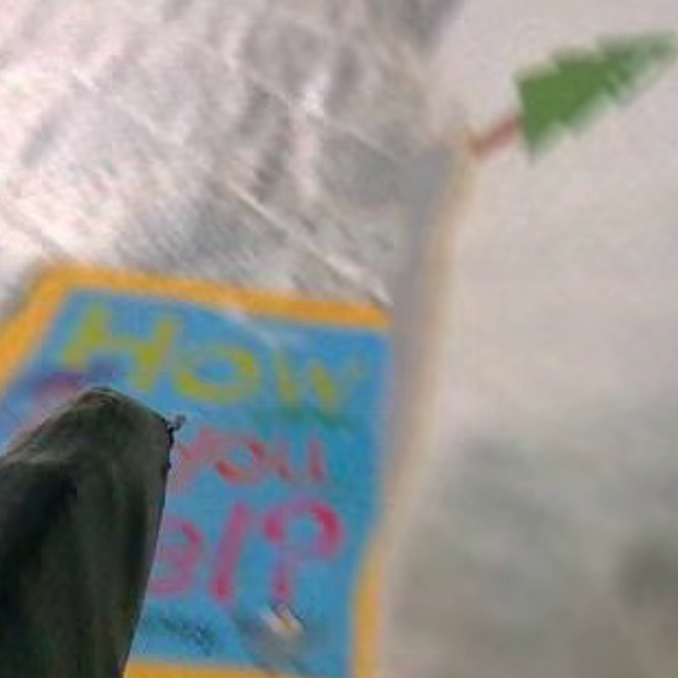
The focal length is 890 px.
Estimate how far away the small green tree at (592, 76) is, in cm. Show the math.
Real size ≈ 4.4 cm
Opposite edges: (517, 119), (668, 34)
Size in the image = √((668 − 517)² + (119 − 34)²) = 173 px
Distance = focal length × real size ÷ size in the image = 890 × 4.4 ÷ 173 = 22.6 cm
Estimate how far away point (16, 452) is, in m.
0.079
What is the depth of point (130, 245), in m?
0.399
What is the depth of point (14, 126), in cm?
48.0
